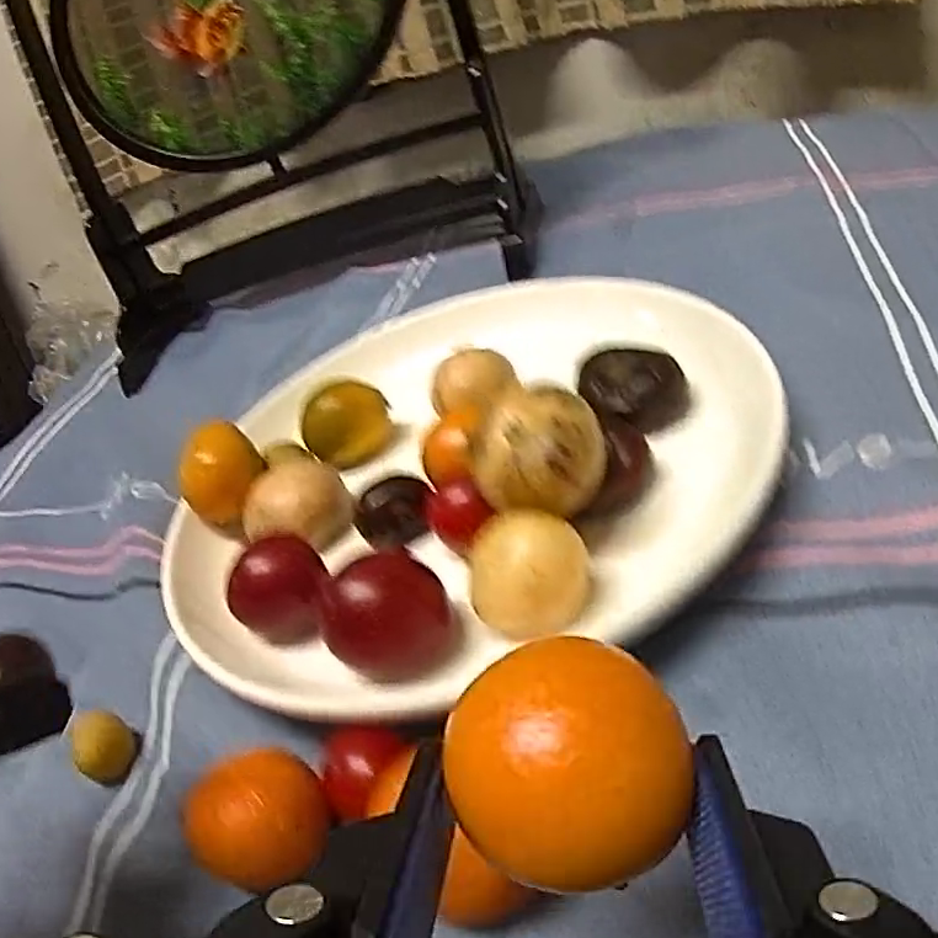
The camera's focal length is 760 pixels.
Query: Relative to the photo, should the orange at column 568, row 756 be pushed down or up so it arrives at the dark purple round fruit at column 280, row 573?
Result: up
Query: To get the dark purple round fruit at column 280, row 573 over to the white plate at column 718, row 462, would it have to go right or left in the image?
Result: right
Query: Toward which side of the frame must the orange at column 568, row 756 be moved to get to the dark purple round fruit at column 280, row 573? Say left or right.
Result: left
